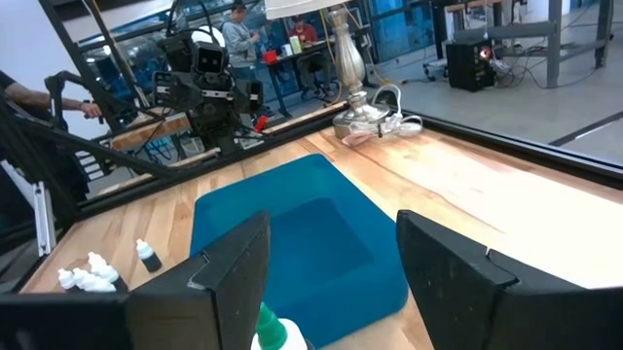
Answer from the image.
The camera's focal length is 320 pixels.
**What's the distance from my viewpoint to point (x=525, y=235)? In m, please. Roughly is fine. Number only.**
0.30

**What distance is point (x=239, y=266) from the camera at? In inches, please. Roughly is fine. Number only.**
3

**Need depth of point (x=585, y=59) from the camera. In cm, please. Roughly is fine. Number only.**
319

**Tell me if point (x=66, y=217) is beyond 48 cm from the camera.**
Yep.

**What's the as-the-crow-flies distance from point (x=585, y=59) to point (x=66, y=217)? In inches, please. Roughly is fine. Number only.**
171

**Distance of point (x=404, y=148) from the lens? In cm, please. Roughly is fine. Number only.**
55

